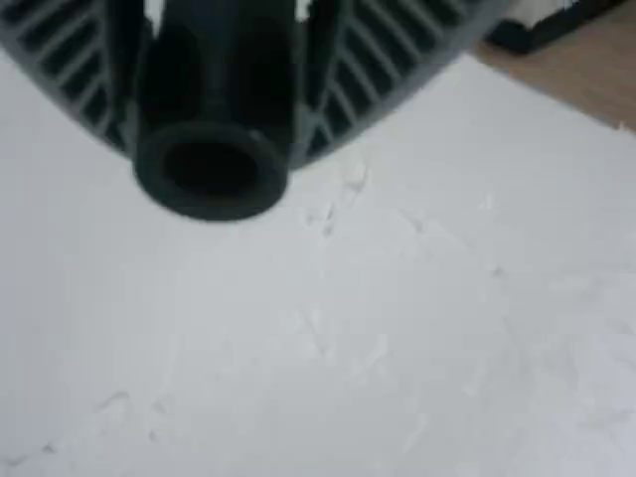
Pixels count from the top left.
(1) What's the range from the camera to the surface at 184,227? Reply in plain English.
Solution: The distance from the camera to the surface at 184,227 is 0.209 metres.
